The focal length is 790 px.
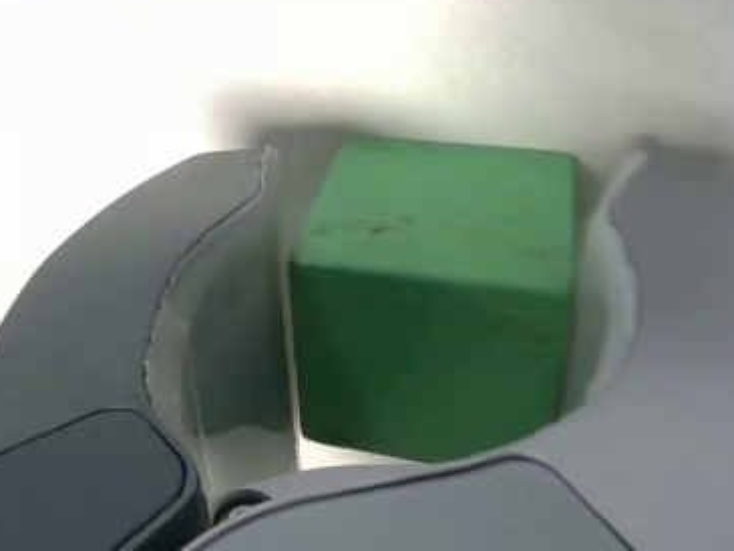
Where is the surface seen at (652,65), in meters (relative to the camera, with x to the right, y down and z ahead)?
(0.045, -0.033, 0.127)

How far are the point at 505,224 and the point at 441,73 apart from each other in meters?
0.031

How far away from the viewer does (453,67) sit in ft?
0.438

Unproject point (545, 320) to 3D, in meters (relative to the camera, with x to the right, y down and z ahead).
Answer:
(0.024, 0.006, 0.112)

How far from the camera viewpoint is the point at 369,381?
4.91 inches

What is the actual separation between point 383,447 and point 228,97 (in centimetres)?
6.9

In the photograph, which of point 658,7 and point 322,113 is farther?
point 322,113

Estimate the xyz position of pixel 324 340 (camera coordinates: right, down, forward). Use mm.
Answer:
(-7, 10, 122)

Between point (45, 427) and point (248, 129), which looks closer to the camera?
point (45, 427)

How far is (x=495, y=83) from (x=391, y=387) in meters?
0.054

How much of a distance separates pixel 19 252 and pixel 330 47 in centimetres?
9.6

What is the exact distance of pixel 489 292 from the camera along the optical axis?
0.112 metres

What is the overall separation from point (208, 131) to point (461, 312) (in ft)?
0.215

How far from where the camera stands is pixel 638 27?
124 millimetres

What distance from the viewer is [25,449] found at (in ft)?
0.235

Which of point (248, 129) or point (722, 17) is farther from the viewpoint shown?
point (248, 129)

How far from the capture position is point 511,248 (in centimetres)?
11.7

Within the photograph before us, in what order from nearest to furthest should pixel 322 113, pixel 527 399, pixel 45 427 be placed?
pixel 45 427, pixel 527 399, pixel 322 113

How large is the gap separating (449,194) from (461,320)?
0.024 metres

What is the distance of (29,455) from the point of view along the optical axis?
0.071 meters

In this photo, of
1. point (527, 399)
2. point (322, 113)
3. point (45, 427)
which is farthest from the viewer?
point (322, 113)

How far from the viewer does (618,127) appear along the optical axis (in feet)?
0.441

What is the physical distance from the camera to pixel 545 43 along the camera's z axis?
128mm
